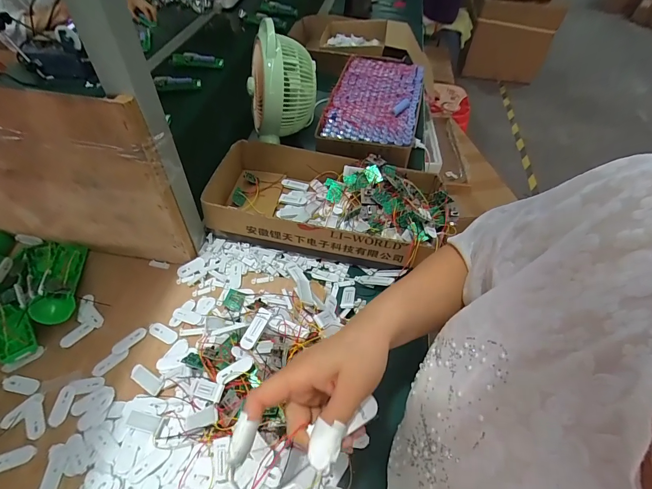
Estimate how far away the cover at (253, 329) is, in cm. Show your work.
Endpoints: (266, 309), (243, 349)
Real span ≈ 6.3 cm
Apparent span = √((266 - 243)² + (349 - 309)²) = 46 px
Focal length ≈ 350 px
Depth = focal length × real span / apparent span = 350 × 6.3 / 46 = 47.9 cm
